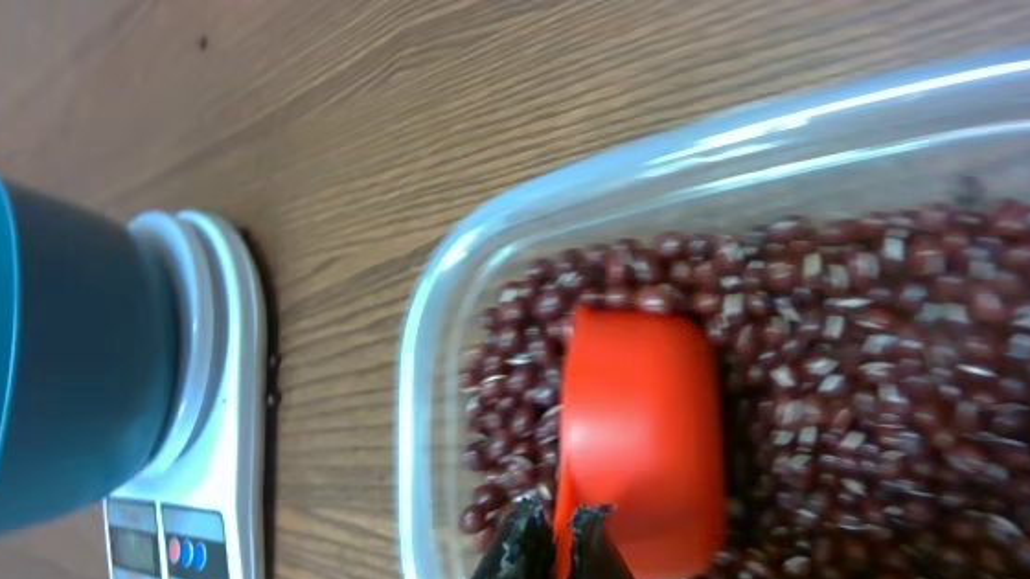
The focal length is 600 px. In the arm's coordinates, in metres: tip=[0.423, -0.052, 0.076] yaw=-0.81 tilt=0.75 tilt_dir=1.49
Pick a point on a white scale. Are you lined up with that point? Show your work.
White scale: at (184, 532)
Spot straight below the gripper: (634, 520)
Gap right in the image ≈ -0.283 m
Gap up in the image ≈ -0.049 m
Image right, in the arm's axes = (cos(yaw), sin(yaw)) = (cos(-0.81), sin(-0.81)) = (0.689, -0.724)
Image up, in the arm's axes = (-sin(yaw), cos(yaw)) = (0.724, 0.689)
Move = gap right · image right + gap up · image up = -0.283 · (0.689, -0.724) + (-0.049) · (0.724, 0.689) = (-0.230, 0.171) m
New position = tip + move = (0.423, -0.052) + (-0.230, 0.171) = (0.193, 0.119) m
Distance to move = √((-0.230)² + 0.171²) = 0.287 m
Lined up (within 0.02 m)? 0.287 ≥ 0.02, so no
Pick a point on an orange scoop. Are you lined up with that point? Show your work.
Orange scoop: at (639, 414)
Spot straight below the gripper: (634, 520)
Gap right in the image ≈ 0.000 m
Gap up in the image ≈ 0.021 m
Image right, in the arm's axes = (cos(yaw), sin(yaw)) = (cos(-0.81), sin(-0.81)) = (0.689, -0.724)
Image up, in the arm's axes = (-sin(yaw), cos(yaw)) = (0.724, 0.689)
Move = gap right · image right + gap up · image up = 0.000 · (0.689, -0.724) + 0.021 · (0.724, 0.689) = (0.015, 0.014) m
New position = tip + move = (0.423, -0.052) + (0.015, 0.014) = (0.438, -0.038) m
Distance to move = √(0.015² + 0.014²) = 0.021 m
Lined up (within 0.02 m)? 0.021 ≥ 0.02, so no
